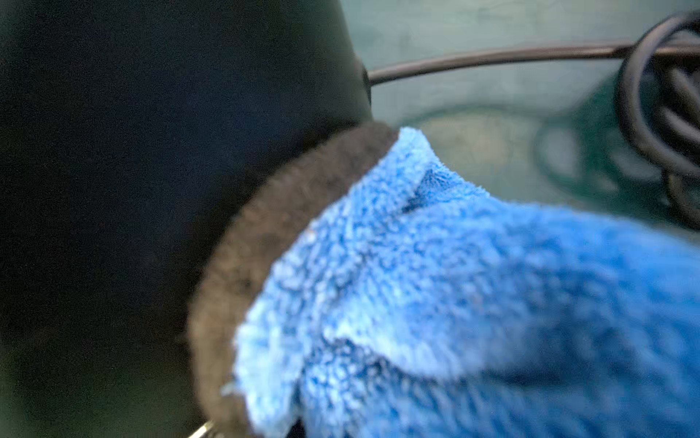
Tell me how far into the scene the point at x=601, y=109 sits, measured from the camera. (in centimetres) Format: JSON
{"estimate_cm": 12.6}
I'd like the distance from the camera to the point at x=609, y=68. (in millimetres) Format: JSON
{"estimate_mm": 128}
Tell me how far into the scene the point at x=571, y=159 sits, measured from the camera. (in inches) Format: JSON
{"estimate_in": 4.9}
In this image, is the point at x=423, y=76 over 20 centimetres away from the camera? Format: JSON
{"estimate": false}
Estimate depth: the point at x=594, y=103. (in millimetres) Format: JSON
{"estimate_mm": 127}
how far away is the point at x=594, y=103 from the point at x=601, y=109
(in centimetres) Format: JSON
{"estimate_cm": 0.4}
